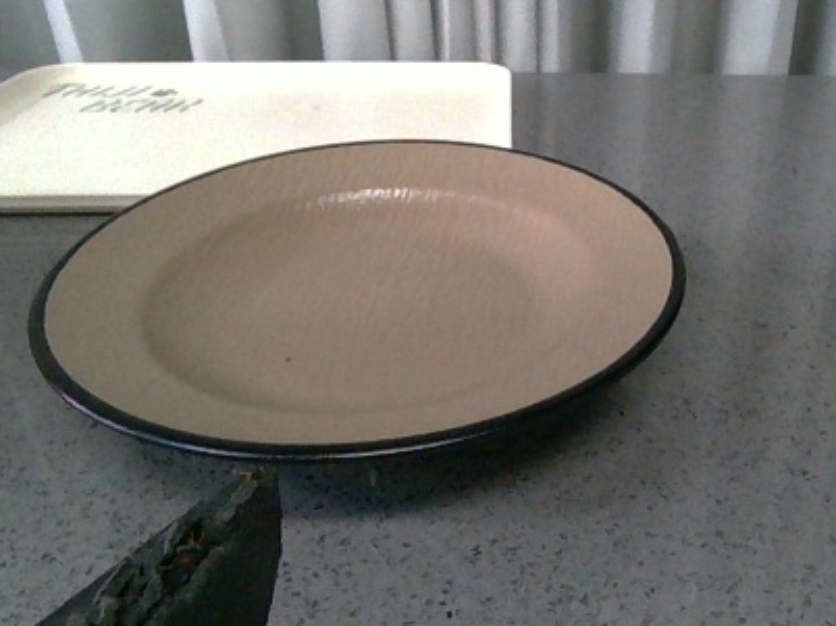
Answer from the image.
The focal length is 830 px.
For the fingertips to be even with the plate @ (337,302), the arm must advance 21.2 centimeters.
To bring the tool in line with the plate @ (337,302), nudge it left.
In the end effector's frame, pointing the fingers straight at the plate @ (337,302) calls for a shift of 8.6 centimeters to the left and 9.5 centimeters down.
